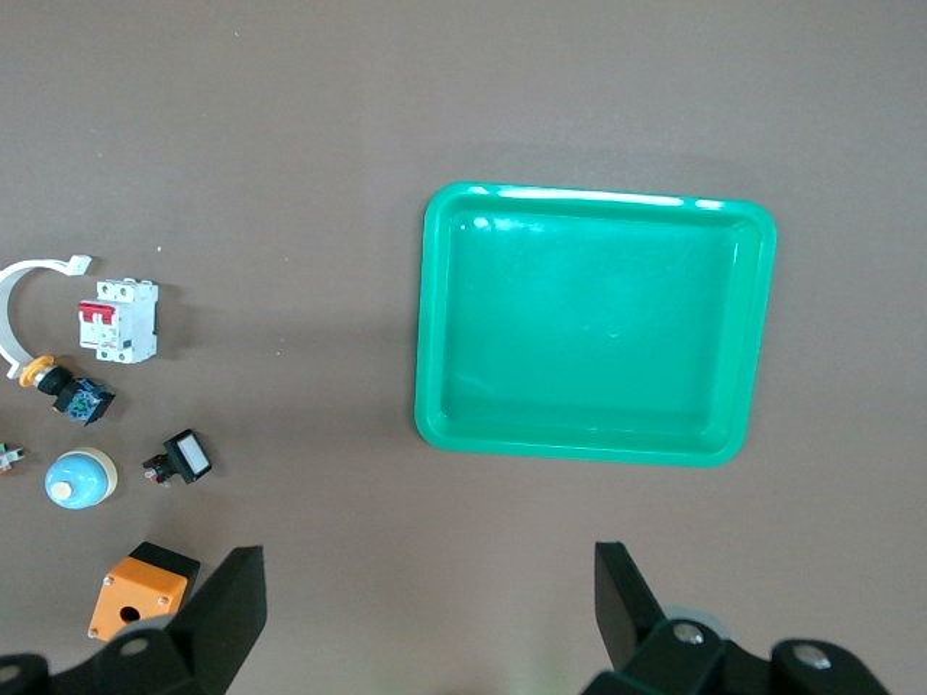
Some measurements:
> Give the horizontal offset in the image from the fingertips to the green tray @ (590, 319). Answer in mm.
Right by 140 millimetres
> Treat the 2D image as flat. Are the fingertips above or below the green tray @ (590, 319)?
Below
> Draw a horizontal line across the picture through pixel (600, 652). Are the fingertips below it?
No
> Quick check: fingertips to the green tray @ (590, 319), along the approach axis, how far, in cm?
41.2 centimetres
